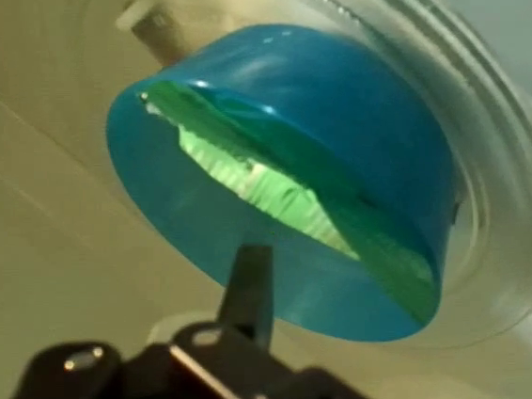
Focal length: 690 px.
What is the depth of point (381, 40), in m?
0.213
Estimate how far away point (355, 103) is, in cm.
19.2
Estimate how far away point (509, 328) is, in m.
0.294
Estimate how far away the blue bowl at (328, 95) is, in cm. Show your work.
Real size ≈ 9.6 cm
Edge pixels: (145, 79), (444, 253)
Size in pixels = √((444 − 145)² + (253 − 79)²) = 346 px
Distance = focal length × real size / size in pixels = 690 × 9.6 / 346 = 19.1 cm
